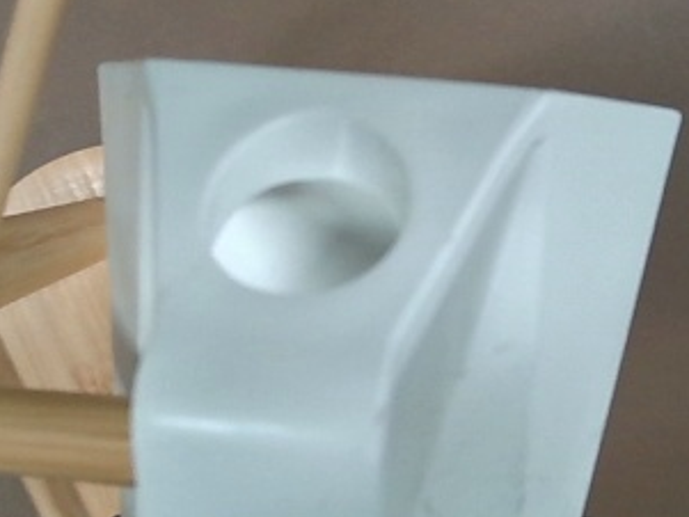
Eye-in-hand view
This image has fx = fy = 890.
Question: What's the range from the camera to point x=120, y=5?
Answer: roughly 365mm

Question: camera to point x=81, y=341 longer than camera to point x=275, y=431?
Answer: yes

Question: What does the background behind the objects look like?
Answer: It is a plain, brownish surface.

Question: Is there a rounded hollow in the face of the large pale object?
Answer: Yes, there is.

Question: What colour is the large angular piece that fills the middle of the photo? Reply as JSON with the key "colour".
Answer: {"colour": "white"}

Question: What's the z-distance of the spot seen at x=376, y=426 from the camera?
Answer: roughly 86mm

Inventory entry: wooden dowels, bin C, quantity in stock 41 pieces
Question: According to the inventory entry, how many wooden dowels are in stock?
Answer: There are 41 pieces in stock.

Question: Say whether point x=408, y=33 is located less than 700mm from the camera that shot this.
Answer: yes

